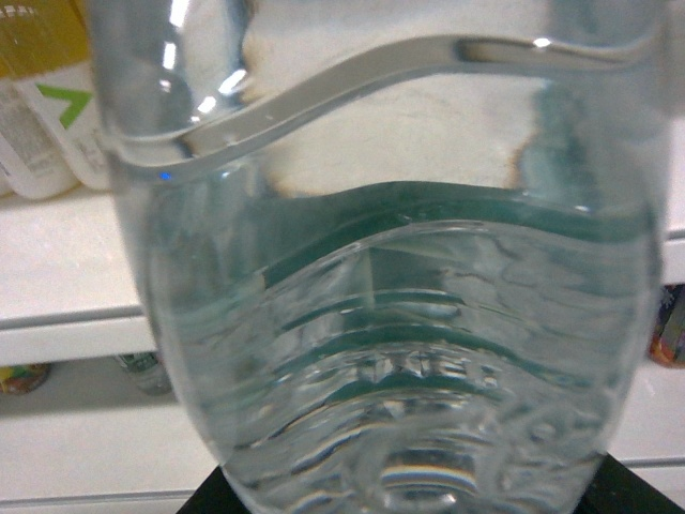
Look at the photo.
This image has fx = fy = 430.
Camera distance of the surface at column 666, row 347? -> 46.3 cm
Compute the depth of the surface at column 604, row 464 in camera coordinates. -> 7.2 cm
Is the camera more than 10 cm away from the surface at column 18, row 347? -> Yep
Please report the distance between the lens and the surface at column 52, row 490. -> 50.9 cm
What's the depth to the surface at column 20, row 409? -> 60.5 cm
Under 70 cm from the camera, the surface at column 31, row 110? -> Yep
